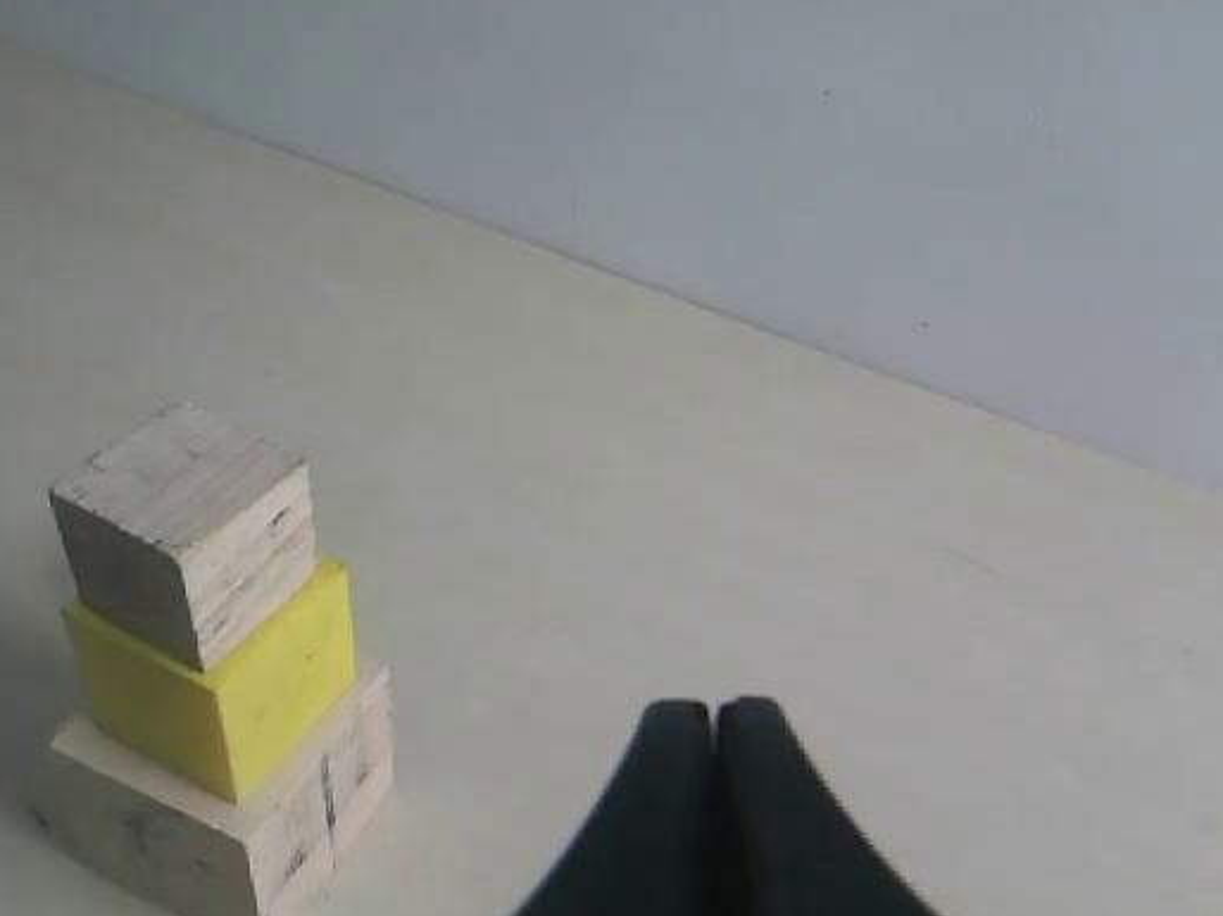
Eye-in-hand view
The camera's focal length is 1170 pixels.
1. Do you know how wide the medium pale bare-wood cube @ column 186, row 524 is?
a. 1.5cm
b. 7.2cm
c. 15.8cm
d. 3.3cm
b
2. How far does the camera sit from the yellow cube @ column 217, row 726?
a. 36.0cm
b. 80.7cm
c. 53.9cm
a
3. How far away from the viewer does the medium pale bare-wood cube @ column 186, row 524 sit?
a. 70.7cm
b. 332.6cm
c. 153.4cm
d. 32.6cm
d
